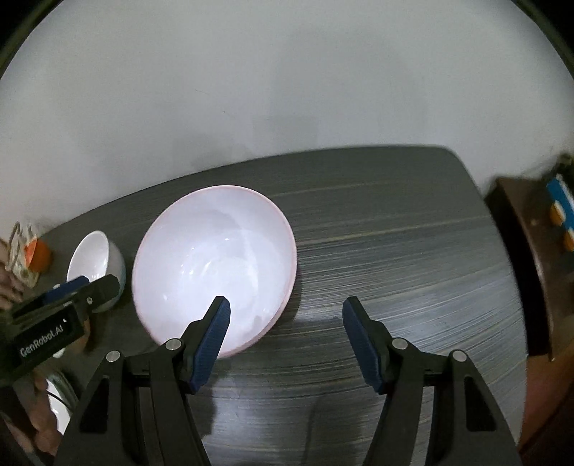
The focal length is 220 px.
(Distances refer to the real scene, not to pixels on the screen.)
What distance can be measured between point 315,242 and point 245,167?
0.16 m

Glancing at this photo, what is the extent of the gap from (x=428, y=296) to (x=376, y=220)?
0.360 feet

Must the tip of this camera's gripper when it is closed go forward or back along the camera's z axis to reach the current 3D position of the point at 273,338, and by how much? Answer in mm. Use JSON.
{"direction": "forward", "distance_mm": 77}

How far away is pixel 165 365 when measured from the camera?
6.1 cm

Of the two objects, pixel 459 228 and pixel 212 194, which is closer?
pixel 212 194

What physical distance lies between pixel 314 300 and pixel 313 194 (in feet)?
0.44

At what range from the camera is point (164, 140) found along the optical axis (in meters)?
0.27

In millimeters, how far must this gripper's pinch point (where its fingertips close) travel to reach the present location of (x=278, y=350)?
102

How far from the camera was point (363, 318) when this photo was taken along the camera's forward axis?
0.10m

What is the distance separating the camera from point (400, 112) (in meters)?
0.26

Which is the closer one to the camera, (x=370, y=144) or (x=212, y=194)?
(x=212, y=194)

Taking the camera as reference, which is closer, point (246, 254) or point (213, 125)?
point (246, 254)

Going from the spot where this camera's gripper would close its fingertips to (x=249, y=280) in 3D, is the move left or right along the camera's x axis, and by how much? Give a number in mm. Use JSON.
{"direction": "left", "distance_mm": 37}

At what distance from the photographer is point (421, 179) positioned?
0.27m

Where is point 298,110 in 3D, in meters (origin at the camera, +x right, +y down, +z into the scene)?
(0.016, -0.175, 0.262)

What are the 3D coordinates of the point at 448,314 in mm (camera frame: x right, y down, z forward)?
(184, 84, 191)

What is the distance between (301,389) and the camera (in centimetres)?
18.1

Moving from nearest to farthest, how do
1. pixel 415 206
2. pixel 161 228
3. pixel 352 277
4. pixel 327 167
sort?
pixel 161 228, pixel 352 277, pixel 415 206, pixel 327 167

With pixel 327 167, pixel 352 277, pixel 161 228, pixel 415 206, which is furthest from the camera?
pixel 327 167

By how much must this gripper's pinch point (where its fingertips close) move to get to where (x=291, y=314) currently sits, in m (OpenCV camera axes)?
(0.004, 0.038, 0.087)

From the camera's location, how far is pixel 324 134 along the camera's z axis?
0.980ft

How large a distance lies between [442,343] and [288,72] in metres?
0.36

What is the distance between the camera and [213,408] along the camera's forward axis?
6.90 inches

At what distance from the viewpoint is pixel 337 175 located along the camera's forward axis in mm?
286

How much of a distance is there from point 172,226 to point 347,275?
0.612 feet

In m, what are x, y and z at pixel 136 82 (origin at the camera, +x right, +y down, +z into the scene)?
(-0.192, -0.203, 0.178)

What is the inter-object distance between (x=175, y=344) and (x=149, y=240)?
5.57 inches
